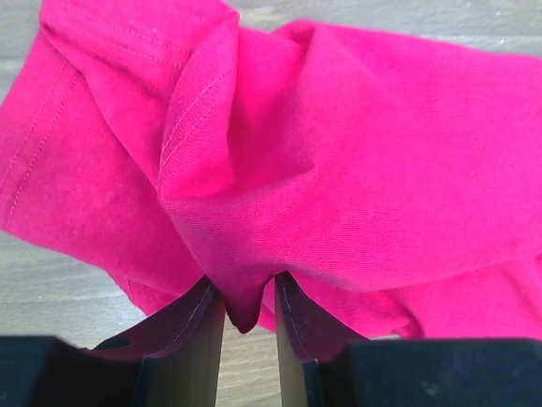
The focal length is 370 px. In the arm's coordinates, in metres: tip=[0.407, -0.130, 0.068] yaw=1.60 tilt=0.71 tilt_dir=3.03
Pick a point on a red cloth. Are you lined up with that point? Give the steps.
Red cloth: pixel (170, 144)
Where the gripper would land if lowered straight down: (248, 274)
Error right in the picture ~ -0.029 m
Error up in the picture ~ 0.052 m
Picture right, in the arm's axes = (cos(yaw), sin(yaw)) = (cos(1.60), sin(1.60)) = (-0.029, 1.000)
Picture up, in the arm's axes = (-sin(yaw), cos(yaw)) = (-1.000, -0.029)
Move = error right * picture right + error up * picture up = -0.029 * (-0.029, 1.000) + 0.052 * (-1.000, -0.029) = (-0.051, -0.031) m
New position = tip + move = (0.407, -0.130) + (-0.051, -0.031) = (0.356, -0.161) m
Length of the move = sqrt((-0.051)**2 + (-0.031)**2) = 0.060 m
Lined up (within 0.02 m)? 0.060 >= 0.02, so no
